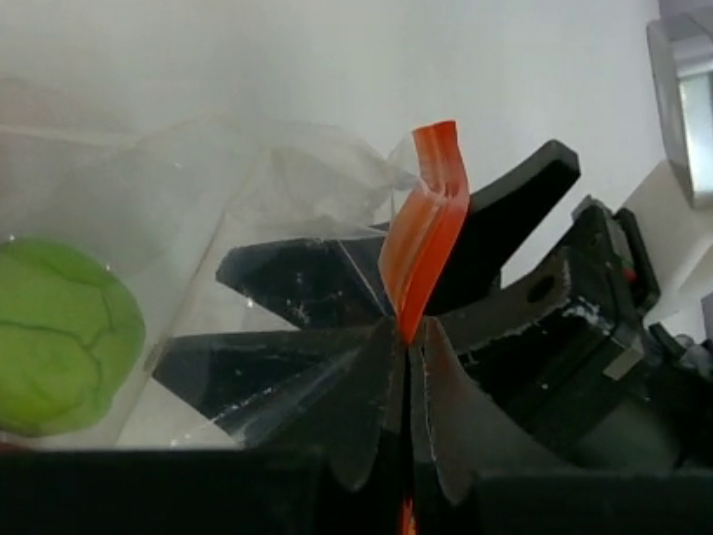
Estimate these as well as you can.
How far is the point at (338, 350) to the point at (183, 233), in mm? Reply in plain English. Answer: Estimated: 174 mm.
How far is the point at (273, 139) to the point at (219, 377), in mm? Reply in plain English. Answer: Estimated: 200 mm.
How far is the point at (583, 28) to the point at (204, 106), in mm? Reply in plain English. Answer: Estimated: 374 mm.
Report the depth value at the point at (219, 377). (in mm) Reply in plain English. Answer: It's about 185 mm away.
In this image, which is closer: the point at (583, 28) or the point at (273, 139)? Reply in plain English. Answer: Going with the point at (273, 139).
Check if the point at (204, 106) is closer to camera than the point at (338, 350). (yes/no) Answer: No.
